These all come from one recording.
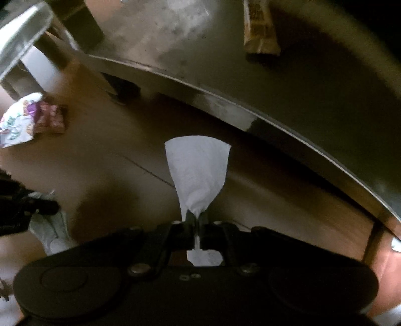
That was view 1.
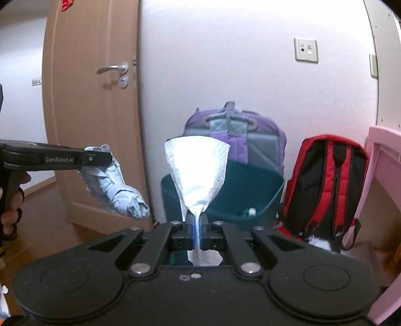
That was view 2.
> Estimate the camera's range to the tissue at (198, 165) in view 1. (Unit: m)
About 0.144 m.
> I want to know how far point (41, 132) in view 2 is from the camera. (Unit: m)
About 1.528 m.
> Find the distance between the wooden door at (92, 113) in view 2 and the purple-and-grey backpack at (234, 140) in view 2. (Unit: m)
About 0.740 m.
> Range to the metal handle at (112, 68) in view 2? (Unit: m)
About 0.655 m.
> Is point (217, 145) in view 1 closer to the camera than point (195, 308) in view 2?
No.
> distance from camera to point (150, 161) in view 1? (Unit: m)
About 0.232 m.
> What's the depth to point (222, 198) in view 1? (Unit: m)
About 0.229 m.
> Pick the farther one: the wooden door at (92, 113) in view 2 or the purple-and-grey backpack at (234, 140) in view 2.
The wooden door.
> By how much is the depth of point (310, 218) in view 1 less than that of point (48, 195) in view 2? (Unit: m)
1.348 m.
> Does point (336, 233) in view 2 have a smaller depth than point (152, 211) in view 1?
No.
